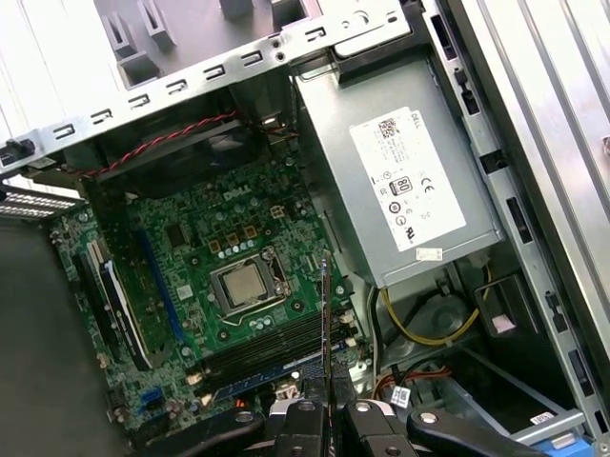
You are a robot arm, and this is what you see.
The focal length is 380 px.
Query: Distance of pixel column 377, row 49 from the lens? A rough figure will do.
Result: The camera is 21 centimetres from pixel column 377, row 49.
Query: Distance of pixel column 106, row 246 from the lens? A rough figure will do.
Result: The camera is 29 centimetres from pixel column 106, row 246.
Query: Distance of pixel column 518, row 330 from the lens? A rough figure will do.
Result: The camera is 22 centimetres from pixel column 518, row 330.
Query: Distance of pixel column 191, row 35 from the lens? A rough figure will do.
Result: The camera is 37 centimetres from pixel column 191, row 35.
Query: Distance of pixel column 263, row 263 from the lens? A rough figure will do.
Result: The camera is 36 centimetres from pixel column 263, row 263.
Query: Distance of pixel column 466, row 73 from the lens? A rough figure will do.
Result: The camera is 21 centimetres from pixel column 466, row 73.
